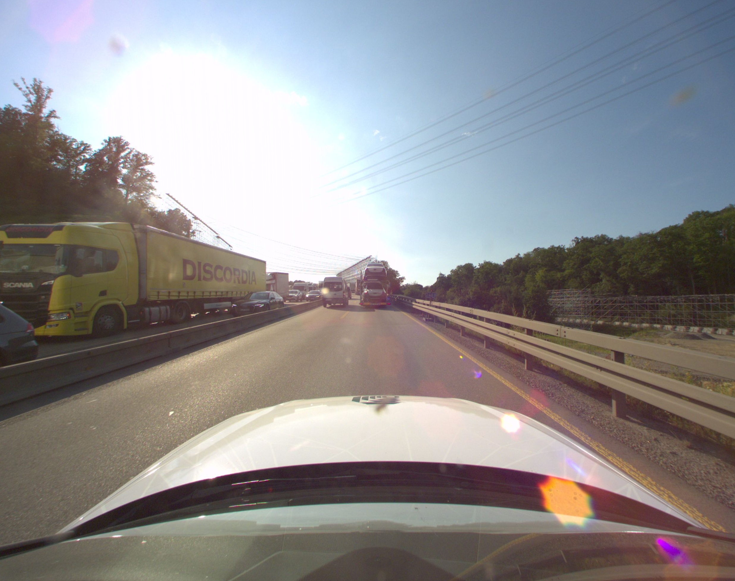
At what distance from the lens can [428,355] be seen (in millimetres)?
6348

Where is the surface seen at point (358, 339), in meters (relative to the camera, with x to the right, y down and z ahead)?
(-0.25, 1.45, 8.70)

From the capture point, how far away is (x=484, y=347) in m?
7.58

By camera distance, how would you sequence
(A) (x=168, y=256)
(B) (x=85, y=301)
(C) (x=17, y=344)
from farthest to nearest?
1. (A) (x=168, y=256)
2. (B) (x=85, y=301)
3. (C) (x=17, y=344)

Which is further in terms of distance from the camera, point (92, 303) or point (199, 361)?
point (92, 303)

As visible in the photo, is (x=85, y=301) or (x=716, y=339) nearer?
(x=85, y=301)

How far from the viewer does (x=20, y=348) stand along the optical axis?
5163mm

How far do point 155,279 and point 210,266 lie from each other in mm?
4140

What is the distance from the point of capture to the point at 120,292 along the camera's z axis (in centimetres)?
1026

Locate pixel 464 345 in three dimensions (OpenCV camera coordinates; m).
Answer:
(2.55, 1.42, 7.54)

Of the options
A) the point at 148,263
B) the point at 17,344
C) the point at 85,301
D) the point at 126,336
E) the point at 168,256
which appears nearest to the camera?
the point at 17,344

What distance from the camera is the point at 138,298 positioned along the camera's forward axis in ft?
36.4

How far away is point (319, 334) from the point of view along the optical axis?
384 inches

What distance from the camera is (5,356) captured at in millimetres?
4836

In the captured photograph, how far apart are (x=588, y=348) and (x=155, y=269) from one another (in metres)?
70.5

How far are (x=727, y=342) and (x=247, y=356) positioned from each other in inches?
3115

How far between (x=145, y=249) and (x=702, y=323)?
388 ft

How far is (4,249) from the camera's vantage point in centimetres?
853

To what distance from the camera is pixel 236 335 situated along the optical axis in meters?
9.93

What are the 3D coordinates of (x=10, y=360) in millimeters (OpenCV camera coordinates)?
(-5896, 1143, 4889)

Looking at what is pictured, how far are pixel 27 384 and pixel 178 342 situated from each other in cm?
329

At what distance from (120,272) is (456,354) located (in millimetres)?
11484

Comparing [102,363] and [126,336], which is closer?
[102,363]
